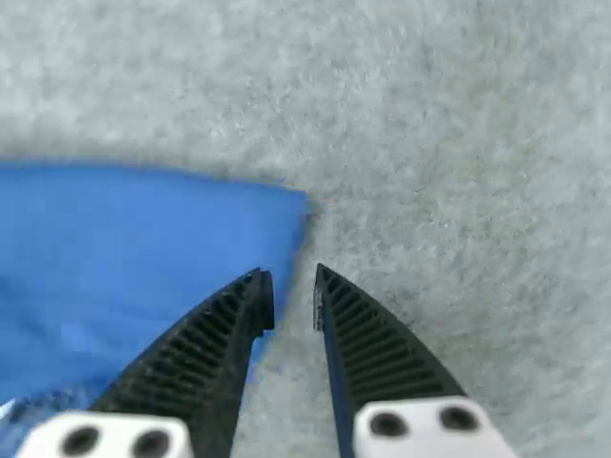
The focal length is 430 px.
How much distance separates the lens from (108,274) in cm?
14.8

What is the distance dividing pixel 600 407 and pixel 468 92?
0.15 metres

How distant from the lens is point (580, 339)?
18.5 centimetres

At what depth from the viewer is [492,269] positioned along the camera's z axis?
17.4 centimetres

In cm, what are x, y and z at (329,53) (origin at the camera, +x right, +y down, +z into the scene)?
(1.1, -6.1, 15.5)

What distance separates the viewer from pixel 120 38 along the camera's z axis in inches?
5.57

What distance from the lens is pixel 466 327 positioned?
17.6 cm

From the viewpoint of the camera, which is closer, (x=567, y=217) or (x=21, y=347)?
(x=21, y=347)

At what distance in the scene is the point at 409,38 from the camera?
16.0 centimetres

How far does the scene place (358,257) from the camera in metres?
0.17

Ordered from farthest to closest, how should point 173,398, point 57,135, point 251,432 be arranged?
point 251,432 > point 57,135 > point 173,398

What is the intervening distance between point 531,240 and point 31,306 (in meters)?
0.19

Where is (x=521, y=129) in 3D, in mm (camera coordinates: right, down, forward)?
(86, -36, 169)

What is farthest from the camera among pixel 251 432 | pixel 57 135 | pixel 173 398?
pixel 251 432

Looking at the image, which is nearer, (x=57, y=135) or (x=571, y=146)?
(x=57, y=135)

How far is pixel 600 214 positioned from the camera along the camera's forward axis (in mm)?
179

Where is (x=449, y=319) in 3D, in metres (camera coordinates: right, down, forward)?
(0.060, 0.038, 0.174)

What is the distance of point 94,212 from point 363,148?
0.319 feet

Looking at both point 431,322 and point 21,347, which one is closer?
point 21,347

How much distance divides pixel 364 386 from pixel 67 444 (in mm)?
53

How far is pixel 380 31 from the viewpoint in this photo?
6.21 inches

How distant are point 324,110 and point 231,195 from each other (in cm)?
4.5

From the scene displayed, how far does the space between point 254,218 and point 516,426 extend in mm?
143
